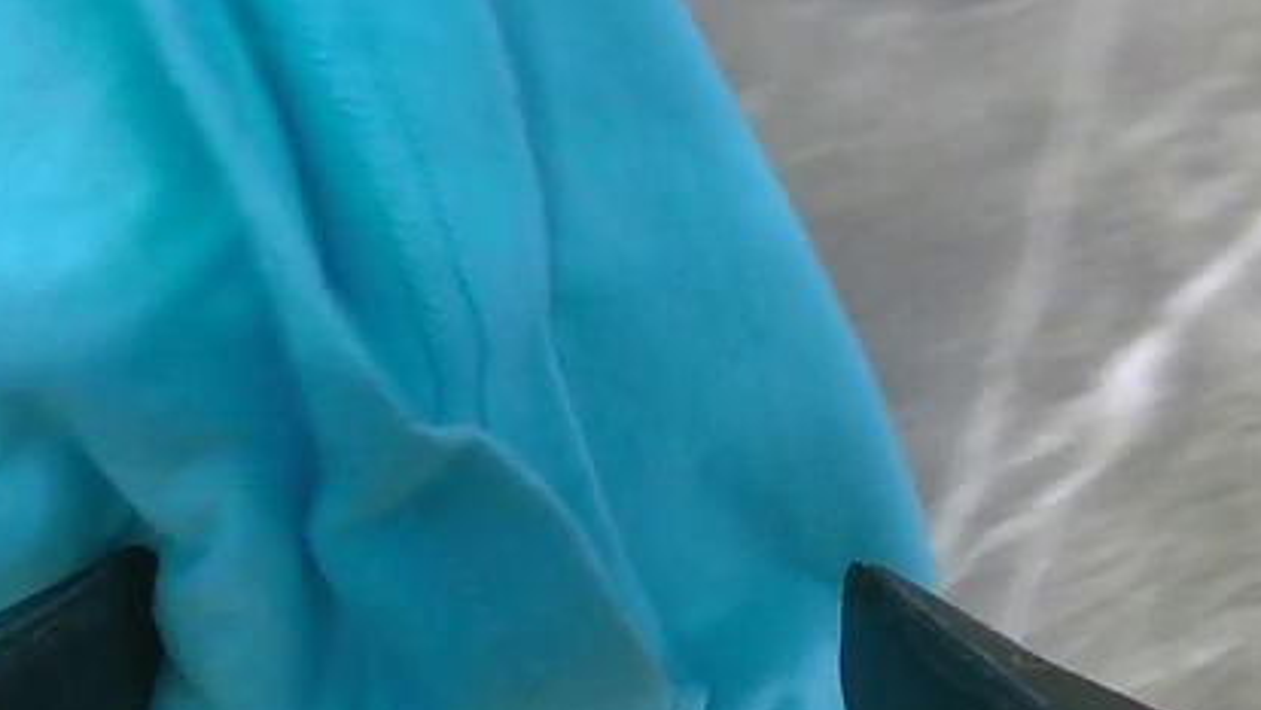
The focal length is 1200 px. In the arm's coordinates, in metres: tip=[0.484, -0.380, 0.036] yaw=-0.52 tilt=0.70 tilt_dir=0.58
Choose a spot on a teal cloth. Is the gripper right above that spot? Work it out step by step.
Teal cloth: pixel (184, 129)
Going straight down, the gripper lands at: (477, 566)
Error right in the image ≈ -0.034 m
Error up in the image ≈ 0.055 m
Image right, in the arm's axes = (cos(yaw), sin(yaw)) = (cos(-0.52), sin(-0.52)) = (0.868, -0.497)
Image up, in the arm's axes = (-sin(yaw), cos(yaw)) = (0.497, 0.868)
Move = error right × image right + error up × image up = -0.034 × (0.868, -0.497) + 0.055 × (0.497, 0.868) = (-0.002, 0.065) m
Target = tip + move = (0.484, -0.380) + (-0.002, 0.065) = (0.482, -0.315) m
Length of the move = √((-0.002)² + 0.065²) = 0.065 m
Lined up (within 0.02 m)? 0.065 ≥ 0.02, so no
